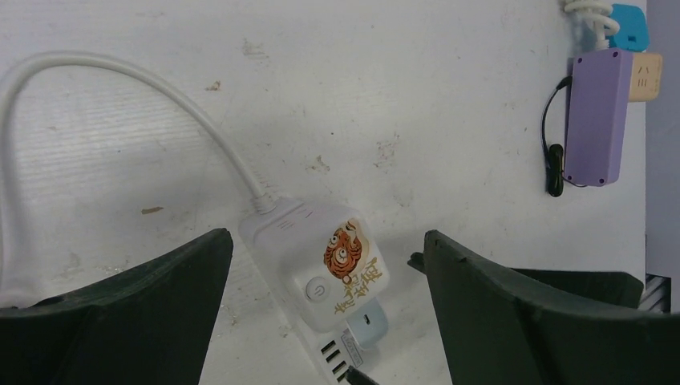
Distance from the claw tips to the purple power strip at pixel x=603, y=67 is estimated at 43.7 cm.
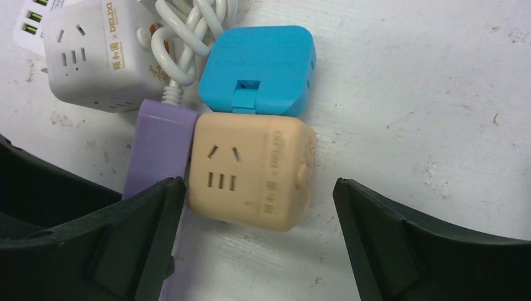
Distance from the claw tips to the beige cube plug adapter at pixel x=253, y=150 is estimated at 2.3 cm.
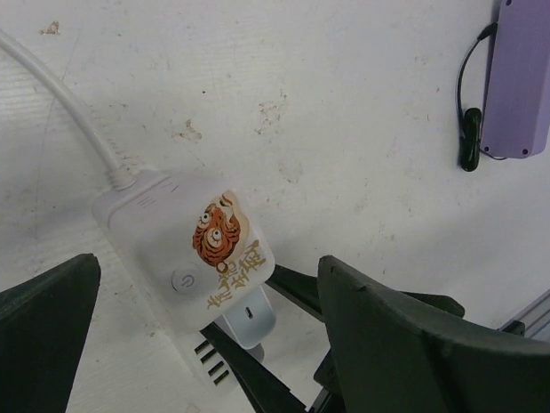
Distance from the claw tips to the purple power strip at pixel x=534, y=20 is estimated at 43.0 cm.
